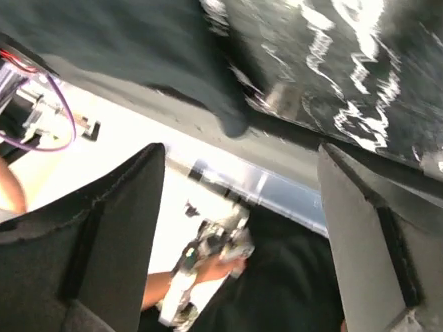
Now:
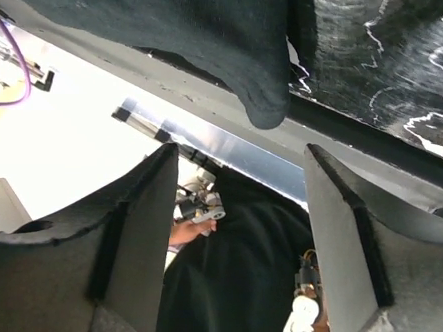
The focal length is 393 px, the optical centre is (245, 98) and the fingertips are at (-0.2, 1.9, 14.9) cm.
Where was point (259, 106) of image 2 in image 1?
[224, 118]
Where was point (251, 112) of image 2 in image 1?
[223, 125]
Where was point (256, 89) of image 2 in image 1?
[215, 103]
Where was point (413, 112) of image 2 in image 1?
[332, 112]
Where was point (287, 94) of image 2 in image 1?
[240, 106]
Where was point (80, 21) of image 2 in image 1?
[99, 67]
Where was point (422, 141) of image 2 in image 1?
[354, 138]
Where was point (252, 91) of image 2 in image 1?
[214, 105]
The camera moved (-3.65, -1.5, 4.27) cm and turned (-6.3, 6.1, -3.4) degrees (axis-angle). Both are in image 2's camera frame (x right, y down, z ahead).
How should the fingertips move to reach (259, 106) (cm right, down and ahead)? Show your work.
In image 1: (224, 118)
Lens distortion: small
Without the rotation = (224, 118) rotated by (6.3, -6.1, 3.4) degrees = (182, 72)
Shift in x = 182 - 259 = -77 px
Pixels from centre = 182 - 245 = -63 px
Depth = (focal length × move right - pixels from centre × move ahead) / shift = (393 × (-3.65) - (-63) × 4.27) / (-77) = (-1434.45 - (-269.01)) / (-77) = -1165.44 / (-77) = 15.1 cm
Right of the camera = (x - centre x) × depth / focal length = (259 - 245) × 15.1 / 393 = 0.5 cm
Down from the camera = (y - centre y) × depth / focal length = (106 - 98) × 15.1 / 393 = 0.3 cm
Offset = (right, down, depth) - fingertips = (0.5, 0.3, 15.1) - (-0.2, 1.9, 14.9) = (0.7, -1.6, 0.2) cm
Would closing now pinch that exact spot? maybe
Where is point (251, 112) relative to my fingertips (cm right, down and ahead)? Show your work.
In image 1: (223, 125)
Lens distortion: small
Without the rotation = (223, 125) rotated by (6.3, -6.1, 3.4) degrees = (180, 79)
Shift in x = 180 - 251 = -71 px
Pixels from centre = 180 - 245 = -65 px
Depth = (focal length × move right - pixels from centre × move ahead) / shift = (393 × (-3.65) - (-65) × 4.27) / (-71) = (-1434.45 - (-277.55)) / (-71) = -1156.9 / (-71) = 16.3 cm
Right of the camera = (x - centre x) × depth / focal length = (251 - 245) × 16.3 / 393 = 0.2 cm
Down from the camera = (y - centre y) × depth / focal length = (112 - 98) × 16.3 / 393 = 0.6 cm
Offset = (right, down, depth) - fingertips = (0.2, 0.6, 16.3) - (-0.2, 1.9, 14.9) = (0.4, -1.3, 1.4) cm
Would closing now pinch that exact spot? no
